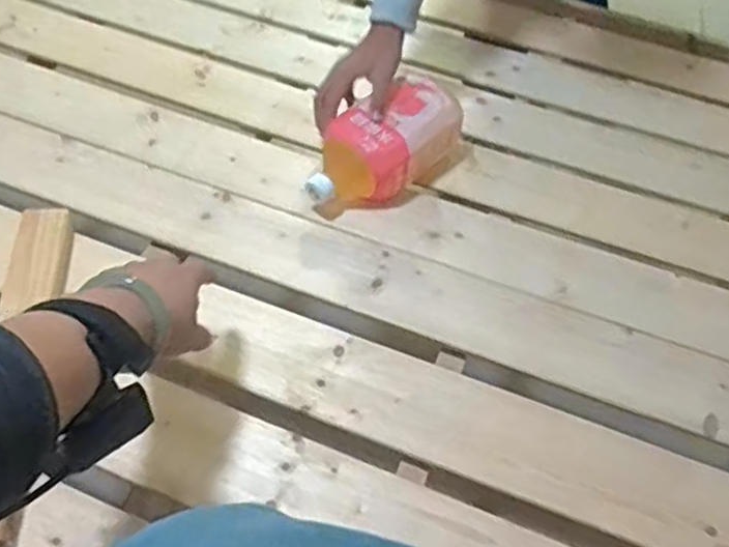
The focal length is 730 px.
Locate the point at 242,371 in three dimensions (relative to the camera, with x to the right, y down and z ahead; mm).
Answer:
(-111, 89, 666)

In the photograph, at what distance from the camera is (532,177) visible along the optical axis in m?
0.879

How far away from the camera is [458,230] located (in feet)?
2.652

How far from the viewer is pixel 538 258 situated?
79.0cm

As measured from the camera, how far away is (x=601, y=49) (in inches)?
42.38

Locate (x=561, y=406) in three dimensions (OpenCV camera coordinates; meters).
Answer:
(0.188, 0.127, 0.704)

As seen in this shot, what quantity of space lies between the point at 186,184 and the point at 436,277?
0.296 meters

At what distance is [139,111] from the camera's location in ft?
2.895

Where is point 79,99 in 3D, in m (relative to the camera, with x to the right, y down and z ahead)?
(-0.351, -0.213, 0.892)

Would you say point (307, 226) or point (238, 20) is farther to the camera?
point (238, 20)

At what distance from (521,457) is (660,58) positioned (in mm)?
693

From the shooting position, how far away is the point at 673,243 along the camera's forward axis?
0.830 m

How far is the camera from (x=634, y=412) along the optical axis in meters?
0.697

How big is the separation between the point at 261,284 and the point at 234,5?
0.511 m

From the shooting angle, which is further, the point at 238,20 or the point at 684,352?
the point at 238,20

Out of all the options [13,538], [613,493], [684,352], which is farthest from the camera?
[684,352]

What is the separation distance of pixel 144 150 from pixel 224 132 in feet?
0.319

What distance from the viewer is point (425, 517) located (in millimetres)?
604

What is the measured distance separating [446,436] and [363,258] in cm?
21.5

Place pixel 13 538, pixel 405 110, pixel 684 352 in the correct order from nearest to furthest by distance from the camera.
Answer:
pixel 13 538
pixel 684 352
pixel 405 110

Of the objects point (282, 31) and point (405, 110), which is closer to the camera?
point (405, 110)

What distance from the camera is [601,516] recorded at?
23.77 inches

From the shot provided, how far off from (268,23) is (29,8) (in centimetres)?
32.8
